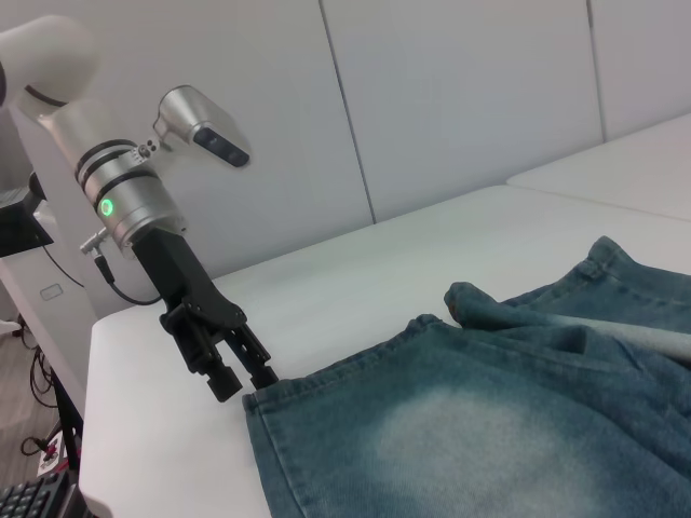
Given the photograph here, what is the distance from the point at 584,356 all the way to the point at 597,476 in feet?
0.297

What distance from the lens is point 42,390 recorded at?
204.6 centimetres

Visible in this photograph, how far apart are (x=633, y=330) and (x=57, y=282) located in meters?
1.462

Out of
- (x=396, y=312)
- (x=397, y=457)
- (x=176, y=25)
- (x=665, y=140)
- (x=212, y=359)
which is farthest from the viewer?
(x=665, y=140)

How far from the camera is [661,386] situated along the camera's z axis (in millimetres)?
374

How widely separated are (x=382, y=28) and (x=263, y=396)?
0.569 m

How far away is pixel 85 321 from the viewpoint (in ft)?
5.323

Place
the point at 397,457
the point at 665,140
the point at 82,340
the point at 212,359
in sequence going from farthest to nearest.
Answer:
the point at 82,340 → the point at 665,140 → the point at 212,359 → the point at 397,457

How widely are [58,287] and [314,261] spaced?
991 mm

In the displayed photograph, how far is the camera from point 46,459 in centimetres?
182.2

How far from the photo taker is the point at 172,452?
0.491 meters

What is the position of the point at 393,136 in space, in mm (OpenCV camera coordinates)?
(59, -178, 931)

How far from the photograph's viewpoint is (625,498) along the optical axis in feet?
1.055

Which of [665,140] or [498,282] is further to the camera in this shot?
[665,140]

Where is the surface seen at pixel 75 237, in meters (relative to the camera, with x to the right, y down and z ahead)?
(-0.352, -0.030, 0.839)

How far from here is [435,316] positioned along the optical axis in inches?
21.70

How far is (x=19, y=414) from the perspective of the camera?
229.1 centimetres

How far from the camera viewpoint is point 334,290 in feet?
2.395

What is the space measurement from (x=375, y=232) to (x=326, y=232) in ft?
0.258

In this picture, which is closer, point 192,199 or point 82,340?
point 192,199

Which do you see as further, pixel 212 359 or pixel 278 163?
pixel 278 163

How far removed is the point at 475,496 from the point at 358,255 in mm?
493

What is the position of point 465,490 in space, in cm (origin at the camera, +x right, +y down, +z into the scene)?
(6.2, 12.6, 36.1)
